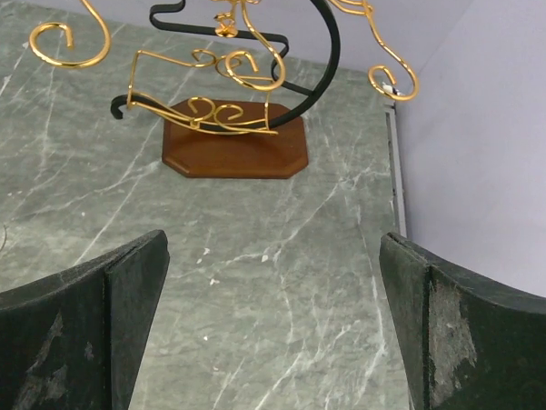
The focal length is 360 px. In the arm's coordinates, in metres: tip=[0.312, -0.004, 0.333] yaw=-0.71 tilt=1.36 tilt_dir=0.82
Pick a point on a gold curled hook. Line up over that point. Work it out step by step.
Gold curled hook: at (41, 29)
Where the gripper would land: (233, 327)
Gap right in the picture ≈ -0.163 m
Gap up in the picture ≈ 0.165 m
Picture right, in the arm's axes = (cos(yaw), sin(yaw)) = (cos(-0.71), sin(-0.71)) = (0.758, -0.652)
Picture up, in the arm's axes = (-sin(yaw), cos(yaw)) = (0.652, 0.758)
Move = gap right × picture right + gap up × picture up = -0.163 × (0.758, -0.652) + 0.165 × (0.652, 0.758) = (-0.016, 0.231) m
Goal = tip + move = (0.312, -0.004) + (-0.016, 0.231) = (0.296, 0.227) m
Length of the move = √((-0.016)² + 0.231²) = 0.232 m
Lined up to begin with (within 0.02 m)? 0.232 ≥ 0.02, so no
